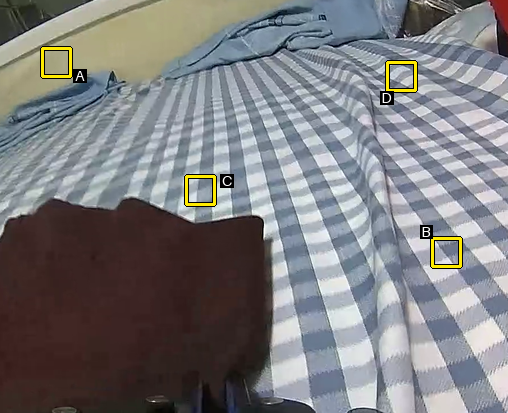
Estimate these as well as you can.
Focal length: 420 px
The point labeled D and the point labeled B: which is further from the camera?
The point labeled D
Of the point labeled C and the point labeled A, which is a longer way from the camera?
The point labeled A
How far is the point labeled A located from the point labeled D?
105.5 centimeters
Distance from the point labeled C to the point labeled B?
21.8 centimeters
